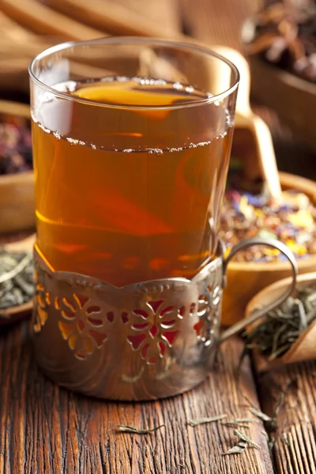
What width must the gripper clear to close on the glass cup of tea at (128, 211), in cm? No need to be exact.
~6 cm.
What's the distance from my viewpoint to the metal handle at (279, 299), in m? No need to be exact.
~0.42 m.
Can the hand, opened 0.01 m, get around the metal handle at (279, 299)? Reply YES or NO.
NO.
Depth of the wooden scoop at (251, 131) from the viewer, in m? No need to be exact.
~0.52 m.
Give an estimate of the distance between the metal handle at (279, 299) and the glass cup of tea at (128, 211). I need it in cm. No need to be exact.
~7 cm.
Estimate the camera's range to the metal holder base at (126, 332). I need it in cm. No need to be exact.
~41 cm.
